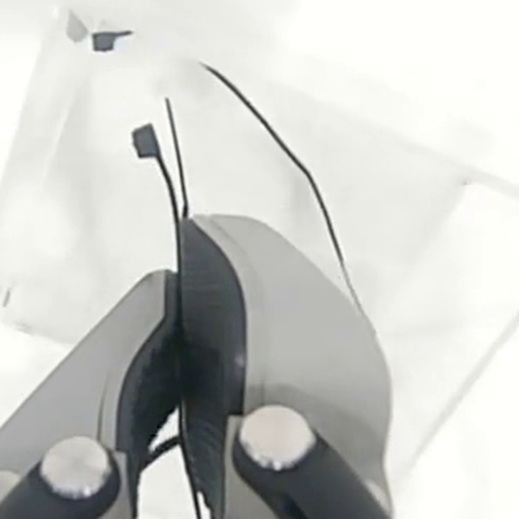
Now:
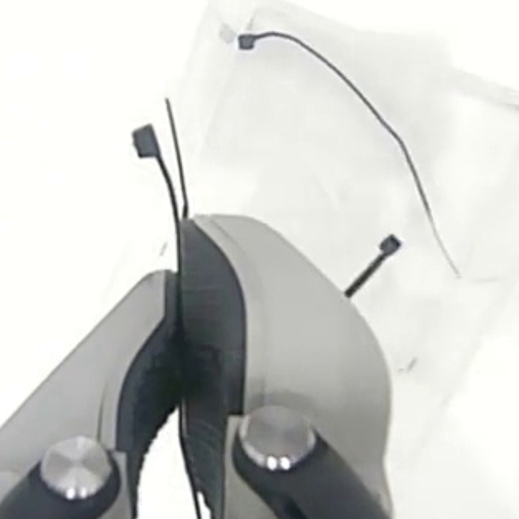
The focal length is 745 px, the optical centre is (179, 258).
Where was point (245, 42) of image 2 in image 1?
[102, 40]
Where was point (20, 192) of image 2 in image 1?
out of view
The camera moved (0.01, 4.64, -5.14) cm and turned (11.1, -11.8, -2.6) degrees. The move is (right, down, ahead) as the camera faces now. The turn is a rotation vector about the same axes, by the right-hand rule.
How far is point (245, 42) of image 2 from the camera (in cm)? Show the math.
Same point in image 1: (102, 40)
Lens distortion: small
With the camera's turn undone = (102, 40) rotated by (-11.1, 11.8, 2.6) degrees = (263, 191)
Disparity in y = 191 - 42 = 149 px
Pixels from centre = 191 - 258 = -67 px
Depth = (focal length * move down - pixels from centre * move ahead) / disparity = (745 * 4.64 - (-67) * (-5.14)) / 149 = (3456.8 - 344.38) / 149 = 3112.42 / 149 = 20.9 cm
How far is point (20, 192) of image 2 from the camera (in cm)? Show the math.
Same point in image 1: out of view, so can't triangulate
Depth ~ 24.4 cm
